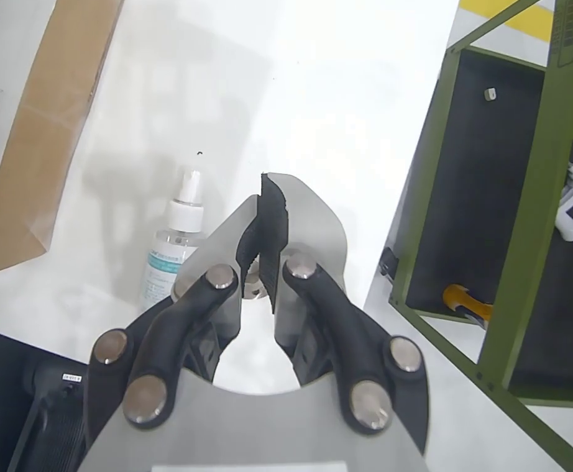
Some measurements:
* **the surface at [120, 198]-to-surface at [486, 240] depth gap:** 57.2 cm
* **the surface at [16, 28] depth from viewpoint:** 12.2 cm
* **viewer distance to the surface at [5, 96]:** 13.5 cm
